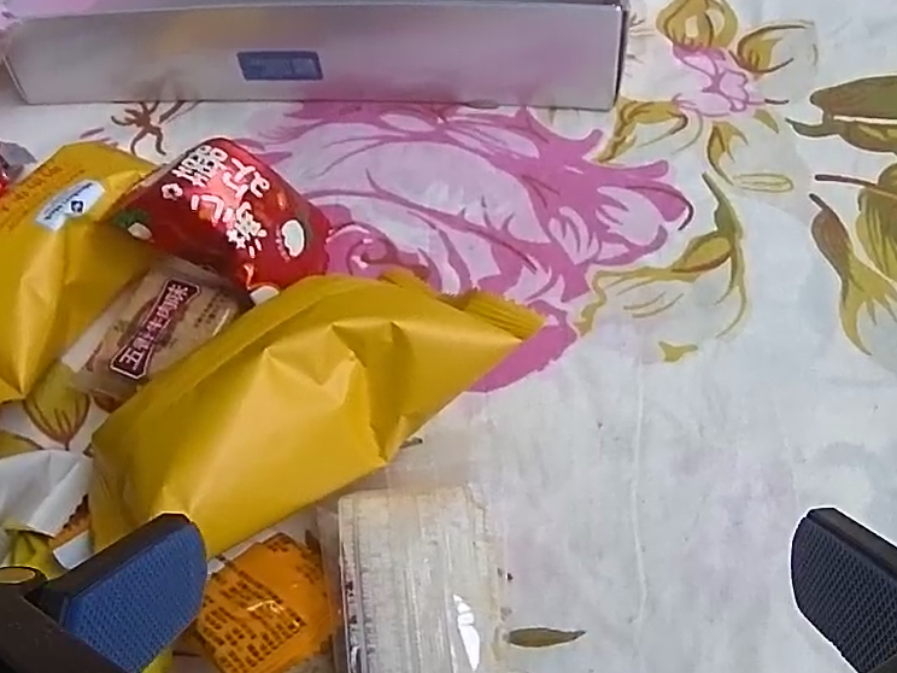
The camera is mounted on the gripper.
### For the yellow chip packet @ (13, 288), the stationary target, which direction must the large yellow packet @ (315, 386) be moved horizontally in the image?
left

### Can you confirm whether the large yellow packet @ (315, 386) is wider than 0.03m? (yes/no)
yes

